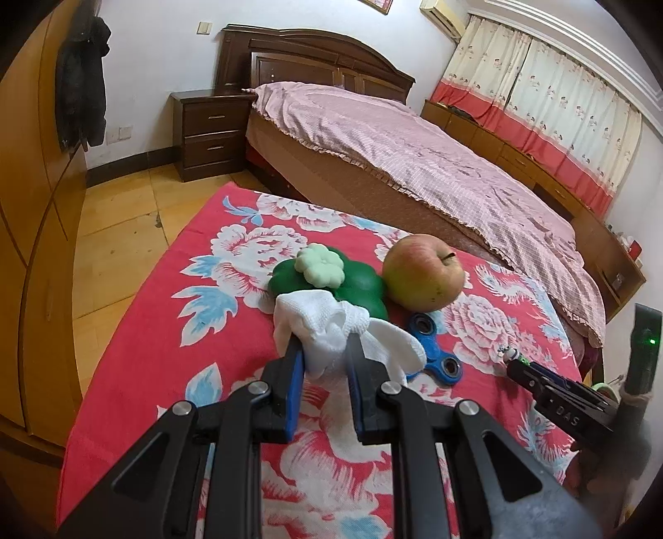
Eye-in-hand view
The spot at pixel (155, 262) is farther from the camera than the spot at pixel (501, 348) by 60.3 centimetres.
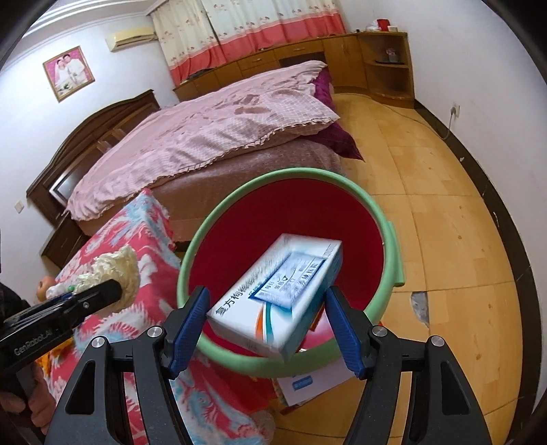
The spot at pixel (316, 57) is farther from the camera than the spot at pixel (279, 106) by 133.4 centimetres.
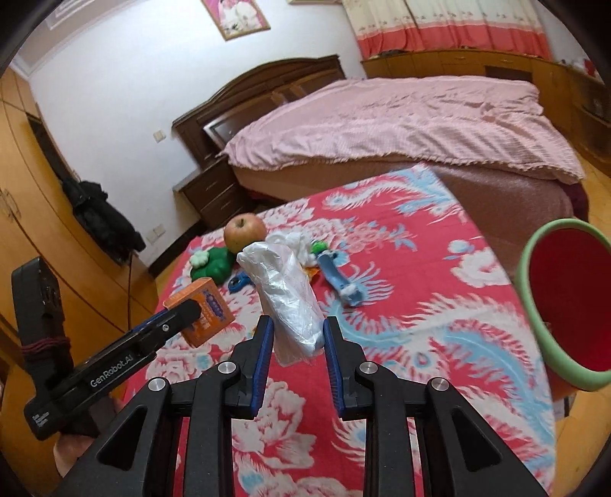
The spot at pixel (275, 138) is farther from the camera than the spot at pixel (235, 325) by 94.1 centimetres.
